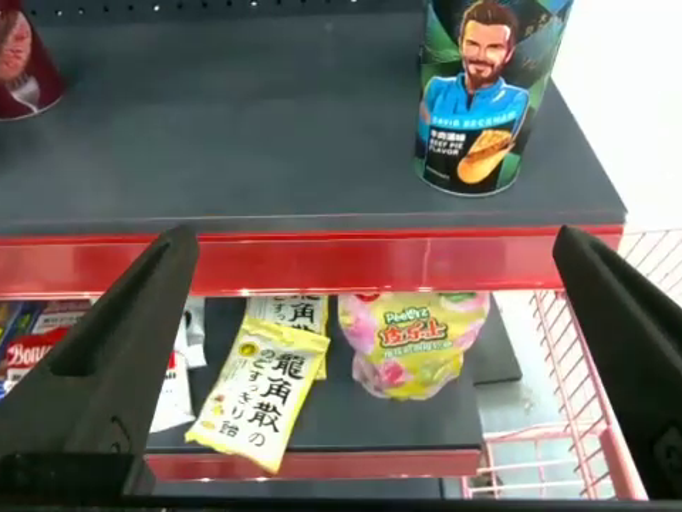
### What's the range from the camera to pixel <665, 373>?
8.1 centimetres.

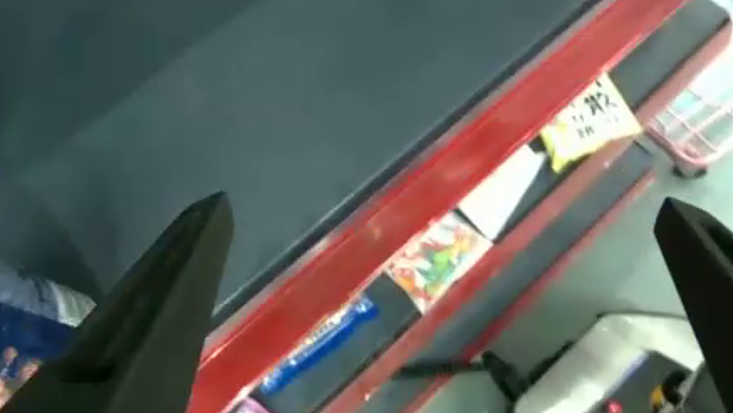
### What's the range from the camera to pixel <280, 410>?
64.1 centimetres.

